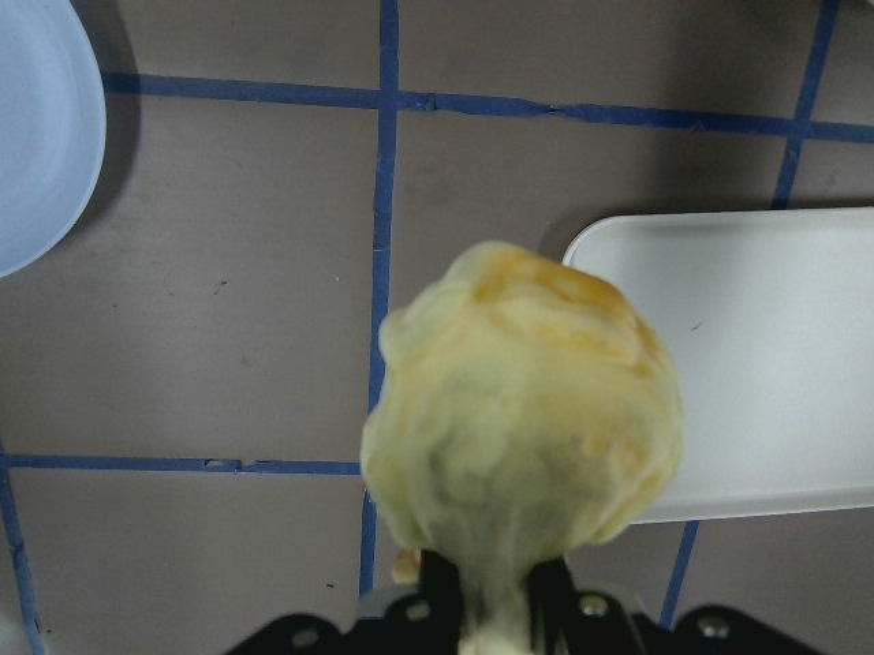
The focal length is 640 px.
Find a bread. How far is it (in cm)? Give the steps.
Location: (526, 408)
Opposite edges: (384, 360), (621, 531)
Span in the image = √((621 - 384)² + (531 - 360)²) = 292 px
Real span ≈ 6.8 cm
Depth = focal length · real span / span in the image = 640 · 6.8 / 292 = 14.9 cm
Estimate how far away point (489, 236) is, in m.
0.378
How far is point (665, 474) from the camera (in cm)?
15.0
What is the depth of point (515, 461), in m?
0.135
